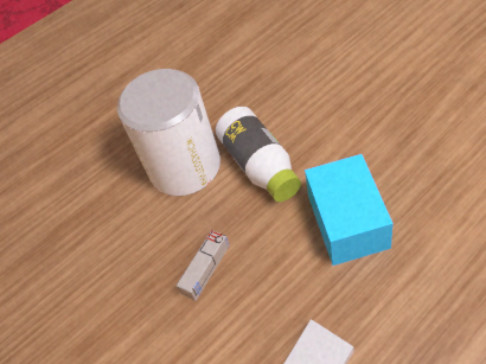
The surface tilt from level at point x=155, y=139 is 90 degrees.
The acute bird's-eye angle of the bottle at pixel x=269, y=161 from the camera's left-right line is 60 degrees.
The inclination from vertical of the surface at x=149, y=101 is 90 degrees.
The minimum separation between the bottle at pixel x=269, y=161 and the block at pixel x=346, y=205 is 0.6 centimeters.
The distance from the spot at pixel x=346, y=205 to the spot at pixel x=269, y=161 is 8.7 centimeters.
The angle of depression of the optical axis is 55 degrees.
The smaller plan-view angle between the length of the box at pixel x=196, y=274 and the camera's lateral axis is 61 degrees.
